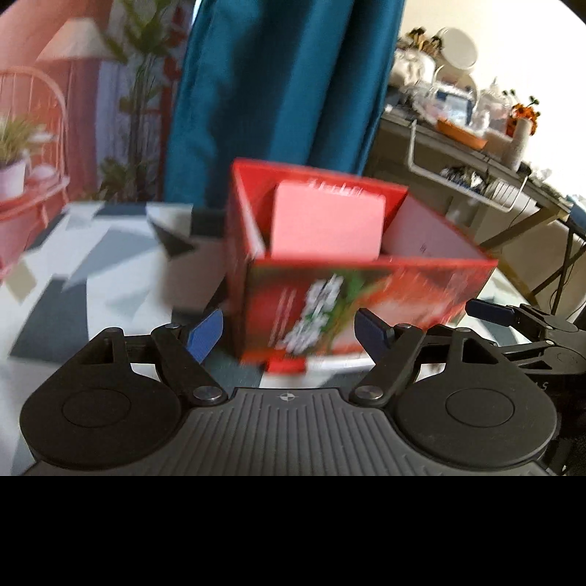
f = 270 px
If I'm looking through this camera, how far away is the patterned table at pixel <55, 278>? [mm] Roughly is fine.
Around 259 mm

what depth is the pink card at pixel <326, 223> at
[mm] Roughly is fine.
Around 399 mm

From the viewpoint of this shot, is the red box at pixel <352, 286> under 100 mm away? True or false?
False

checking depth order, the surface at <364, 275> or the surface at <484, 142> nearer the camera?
The surface at <364, 275>

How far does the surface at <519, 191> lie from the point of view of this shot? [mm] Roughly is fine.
Around 501 mm

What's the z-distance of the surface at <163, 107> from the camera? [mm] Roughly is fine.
Around 856 mm

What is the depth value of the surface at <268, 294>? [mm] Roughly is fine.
Around 200 mm

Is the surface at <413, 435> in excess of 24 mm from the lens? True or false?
True

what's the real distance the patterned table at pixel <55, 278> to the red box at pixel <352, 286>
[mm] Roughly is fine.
Around 357 mm

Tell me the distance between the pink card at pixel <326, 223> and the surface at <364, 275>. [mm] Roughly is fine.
Around 197 mm

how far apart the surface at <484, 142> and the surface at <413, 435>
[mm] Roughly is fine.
Around 718 mm

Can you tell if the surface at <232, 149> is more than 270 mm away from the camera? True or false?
True

